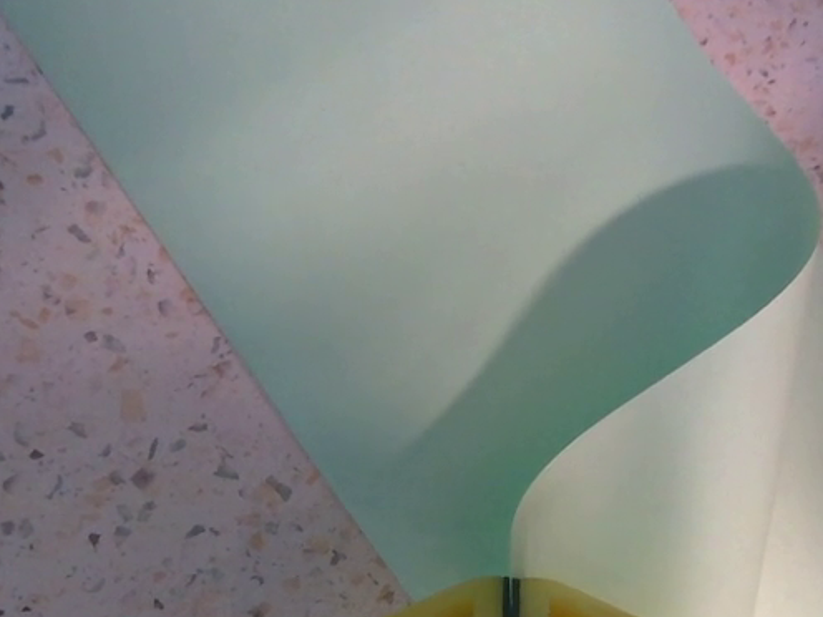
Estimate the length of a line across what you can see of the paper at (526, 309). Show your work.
True span ≈ 9.8 cm
Opposite edges: (313, 458), (773, 138)
Apparent span = √((773 − 313)² + (458 − 138)²) = 560 px
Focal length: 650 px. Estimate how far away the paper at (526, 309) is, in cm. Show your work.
Distance = focal length × true span / apparent span = 650 × 9.8 / 560 = 11.4 cm
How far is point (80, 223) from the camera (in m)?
0.099
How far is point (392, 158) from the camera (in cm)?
10.6
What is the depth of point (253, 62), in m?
0.103
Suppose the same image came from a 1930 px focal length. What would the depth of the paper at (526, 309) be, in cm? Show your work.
Distance = focal length × true span / apparent span = 1930 × 9.8 / 560 = 33.8 cm
